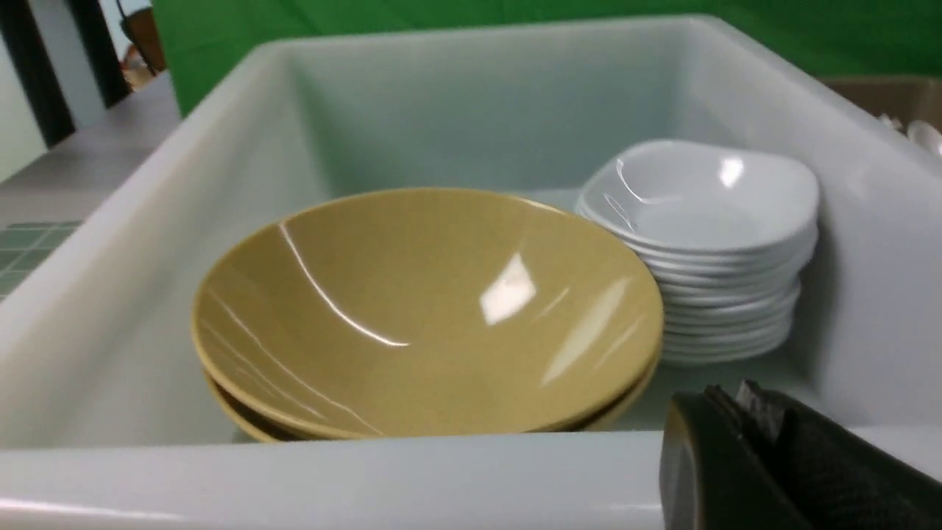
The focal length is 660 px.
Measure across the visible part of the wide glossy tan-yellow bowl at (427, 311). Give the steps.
Actual size ≈ 21.3 cm
Edges: (192, 320), (661, 303)
Size in the image = √((661 − 192)² + (320 − 303)²) = 469 px
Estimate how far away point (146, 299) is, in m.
0.31
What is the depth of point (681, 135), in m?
0.59
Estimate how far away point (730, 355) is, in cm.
37.1
